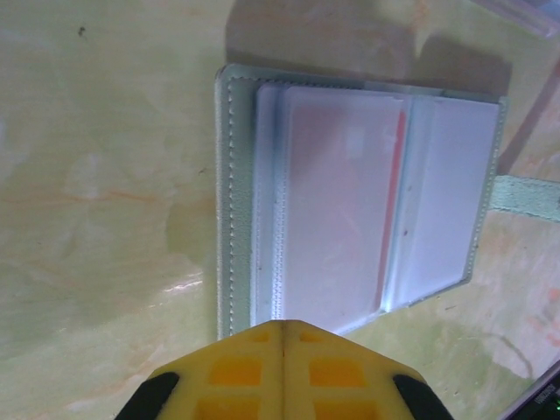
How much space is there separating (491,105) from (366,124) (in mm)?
84

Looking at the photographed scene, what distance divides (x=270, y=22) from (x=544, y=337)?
399mm

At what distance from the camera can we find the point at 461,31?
14.8 centimetres

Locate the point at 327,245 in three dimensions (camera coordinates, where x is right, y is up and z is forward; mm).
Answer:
(17, -13, 124)

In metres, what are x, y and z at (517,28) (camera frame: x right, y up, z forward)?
(0.119, 0.091, 0.171)

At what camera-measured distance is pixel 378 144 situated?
124mm

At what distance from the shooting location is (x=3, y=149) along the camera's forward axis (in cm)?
7.5

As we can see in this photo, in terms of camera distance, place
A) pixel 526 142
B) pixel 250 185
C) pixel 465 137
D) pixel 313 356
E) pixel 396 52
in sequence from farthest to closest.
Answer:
pixel 526 142 → pixel 465 137 → pixel 396 52 → pixel 250 185 → pixel 313 356

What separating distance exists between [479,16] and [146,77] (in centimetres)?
15.0

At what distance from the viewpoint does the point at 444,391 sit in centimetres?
24.0

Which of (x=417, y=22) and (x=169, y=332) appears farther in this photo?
(x=417, y=22)

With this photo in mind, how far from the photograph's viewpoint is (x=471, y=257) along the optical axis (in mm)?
192

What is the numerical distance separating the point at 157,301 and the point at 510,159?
208mm

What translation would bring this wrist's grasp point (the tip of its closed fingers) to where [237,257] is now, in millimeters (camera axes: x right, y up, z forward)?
(-15, 14, 15)

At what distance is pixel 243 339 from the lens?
7.8cm

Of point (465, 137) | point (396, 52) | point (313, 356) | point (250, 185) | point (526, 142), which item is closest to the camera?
point (313, 356)

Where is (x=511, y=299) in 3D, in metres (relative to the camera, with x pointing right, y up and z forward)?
(0.179, -0.069, 0.263)

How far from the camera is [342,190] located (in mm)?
120

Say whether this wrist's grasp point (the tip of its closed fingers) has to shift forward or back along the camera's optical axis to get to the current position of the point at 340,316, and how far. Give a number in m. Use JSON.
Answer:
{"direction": "forward", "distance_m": 0.043}

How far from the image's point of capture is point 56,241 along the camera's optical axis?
0.085 m

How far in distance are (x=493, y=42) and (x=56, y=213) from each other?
193mm

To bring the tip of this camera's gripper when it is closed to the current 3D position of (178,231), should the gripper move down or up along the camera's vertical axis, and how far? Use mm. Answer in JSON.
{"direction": "up", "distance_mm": 23}

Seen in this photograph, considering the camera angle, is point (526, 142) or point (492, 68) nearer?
point (492, 68)

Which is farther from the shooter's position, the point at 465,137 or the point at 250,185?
the point at 465,137

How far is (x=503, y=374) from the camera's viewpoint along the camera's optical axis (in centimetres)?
29.8

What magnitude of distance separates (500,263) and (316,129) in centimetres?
19.9

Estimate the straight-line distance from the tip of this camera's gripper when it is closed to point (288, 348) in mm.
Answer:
21
